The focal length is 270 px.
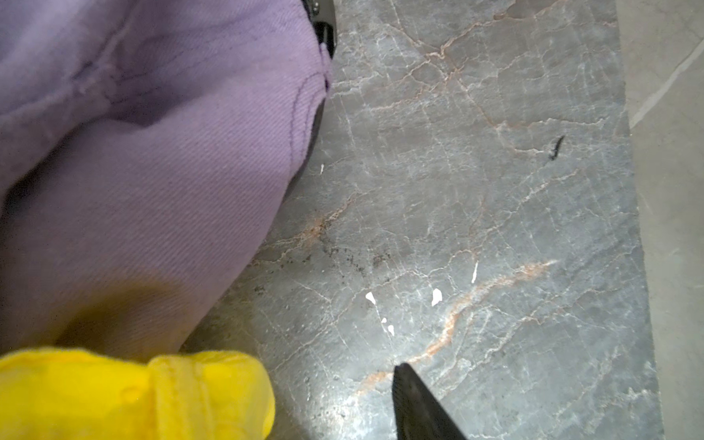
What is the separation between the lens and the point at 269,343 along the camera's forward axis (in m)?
0.159

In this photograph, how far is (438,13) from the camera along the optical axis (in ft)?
0.661

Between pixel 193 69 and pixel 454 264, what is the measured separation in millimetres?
187

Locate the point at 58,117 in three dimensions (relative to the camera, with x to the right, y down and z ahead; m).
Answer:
(-0.095, -0.031, 0.079)

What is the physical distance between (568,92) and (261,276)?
0.267 m

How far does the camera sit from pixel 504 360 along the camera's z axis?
0.197 metres

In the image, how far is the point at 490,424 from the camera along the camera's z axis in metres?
0.191

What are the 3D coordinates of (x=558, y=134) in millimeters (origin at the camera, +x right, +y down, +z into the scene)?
(158, -61, 220)

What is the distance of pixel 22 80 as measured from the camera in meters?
0.071

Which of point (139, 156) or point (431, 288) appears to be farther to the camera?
point (431, 288)

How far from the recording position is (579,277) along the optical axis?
21.6 cm

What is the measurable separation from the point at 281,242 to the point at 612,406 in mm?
273

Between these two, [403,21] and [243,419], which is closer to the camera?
[243,419]

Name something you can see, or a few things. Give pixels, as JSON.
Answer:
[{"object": "yellow cloth", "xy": [108, 405]}]

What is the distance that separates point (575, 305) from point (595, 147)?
0.384 feet

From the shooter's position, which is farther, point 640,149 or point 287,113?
point 640,149

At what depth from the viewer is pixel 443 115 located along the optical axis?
19.7cm

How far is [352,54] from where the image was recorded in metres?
0.183
